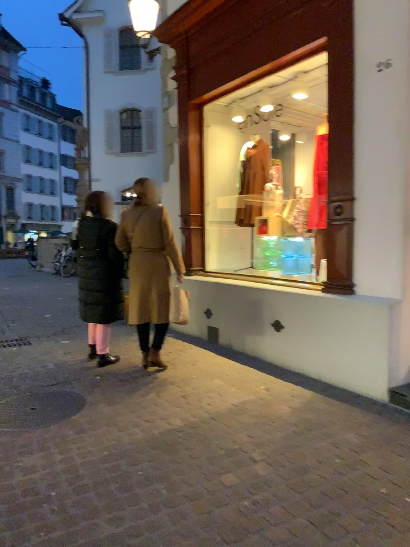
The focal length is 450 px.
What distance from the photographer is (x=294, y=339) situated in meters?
3.83

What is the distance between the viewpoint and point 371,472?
226 centimetres

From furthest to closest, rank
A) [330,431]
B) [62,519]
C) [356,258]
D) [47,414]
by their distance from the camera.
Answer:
1. [356,258]
2. [47,414]
3. [330,431]
4. [62,519]

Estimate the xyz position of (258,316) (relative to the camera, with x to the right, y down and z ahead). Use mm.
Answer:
(504, 452, 4211)

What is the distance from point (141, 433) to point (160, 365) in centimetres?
122

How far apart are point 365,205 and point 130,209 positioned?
1931 millimetres

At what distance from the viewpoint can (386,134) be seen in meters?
3.13

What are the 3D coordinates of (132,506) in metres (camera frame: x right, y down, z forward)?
(-0.32, 1.08, 2.06)

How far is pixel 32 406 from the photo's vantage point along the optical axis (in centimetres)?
329

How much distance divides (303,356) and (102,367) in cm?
179

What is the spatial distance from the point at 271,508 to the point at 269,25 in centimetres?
386

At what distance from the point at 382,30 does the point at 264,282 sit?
7.20 feet

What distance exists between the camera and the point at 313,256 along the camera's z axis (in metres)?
4.52

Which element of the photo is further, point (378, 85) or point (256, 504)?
point (378, 85)

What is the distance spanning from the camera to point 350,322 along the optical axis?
3340 millimetres

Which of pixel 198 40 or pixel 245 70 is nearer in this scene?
pixel 245 70

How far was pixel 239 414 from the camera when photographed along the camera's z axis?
2992mm

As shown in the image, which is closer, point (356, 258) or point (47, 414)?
point (47, 414)

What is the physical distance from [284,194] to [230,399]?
2.46 metres

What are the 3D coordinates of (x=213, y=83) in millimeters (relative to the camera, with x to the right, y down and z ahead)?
(101, -1976, 4871)

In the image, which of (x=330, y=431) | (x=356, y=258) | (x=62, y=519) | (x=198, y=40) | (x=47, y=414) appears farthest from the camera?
(x=198, y=40)

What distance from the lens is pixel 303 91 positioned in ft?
14.2

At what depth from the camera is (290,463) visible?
236cm
